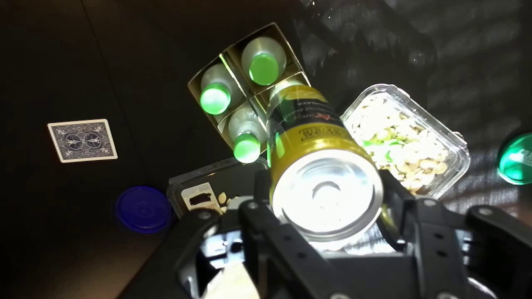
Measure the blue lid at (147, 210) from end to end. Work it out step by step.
Actual size: about 9.3 cm
Edges: (115, 210), (171, 210)
Size in the image = 171 - 115 = 56 px
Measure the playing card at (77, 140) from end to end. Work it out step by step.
Actual size: about 9.2 cm
Edges: (53, 143), (112, 138)
Size in the image = sqrt((112 - 53)^2 + (143 - 138)^2) = 59 px
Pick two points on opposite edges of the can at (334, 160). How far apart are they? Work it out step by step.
Actual size: about 5.4 cm
Edges: (268, 164), (371, 159)
Size in the image = sqrt((371 - 268)^2 + (164 - 159)^2) = 103 px
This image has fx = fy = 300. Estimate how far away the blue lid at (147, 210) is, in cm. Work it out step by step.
Distance from the camera = focal length * actual size / size in the image = 300 * 9.3 / 56 = 49.8 cm
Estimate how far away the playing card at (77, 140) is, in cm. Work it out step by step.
Distance from the camera = focal length * actual size / size in the image = 300 * 9.2 / 59 = 46.8 cm
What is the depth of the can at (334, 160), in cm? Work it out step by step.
Distance from the camera = focal length * actual size / size in the image = 300 * 5.4 / 103 = 15.7 cm
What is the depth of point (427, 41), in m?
0.413
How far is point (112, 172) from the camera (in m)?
0.489
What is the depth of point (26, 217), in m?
0.522
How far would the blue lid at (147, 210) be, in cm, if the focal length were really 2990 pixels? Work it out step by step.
Distance from the camera = focal length * actual size / size in the image = 2990 * 9.3 / 56 = 496.6 cm
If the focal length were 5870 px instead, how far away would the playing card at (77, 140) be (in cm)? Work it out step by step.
Distance from the camera = focal length * actual size / size in the image = 5870 * 9.2 / 59 = 915.3 cm
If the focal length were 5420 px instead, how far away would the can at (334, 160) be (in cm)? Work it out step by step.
Distance from the camera = focal length * actual size / size in the image = 5420 * 5.4 / 103 = 284.2 cm
